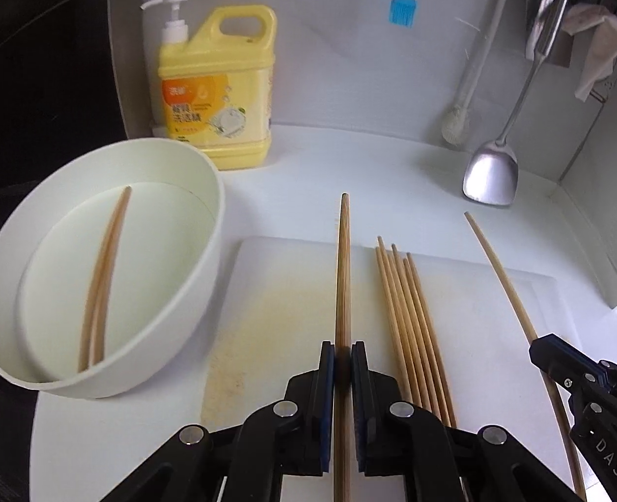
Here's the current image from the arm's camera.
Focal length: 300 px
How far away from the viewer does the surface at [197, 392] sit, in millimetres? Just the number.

208

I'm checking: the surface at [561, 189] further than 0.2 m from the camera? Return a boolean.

True

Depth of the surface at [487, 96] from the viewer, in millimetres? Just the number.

347

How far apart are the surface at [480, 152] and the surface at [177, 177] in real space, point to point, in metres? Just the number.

0.392

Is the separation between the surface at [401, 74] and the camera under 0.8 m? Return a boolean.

True

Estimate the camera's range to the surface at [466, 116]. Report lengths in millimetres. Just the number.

369

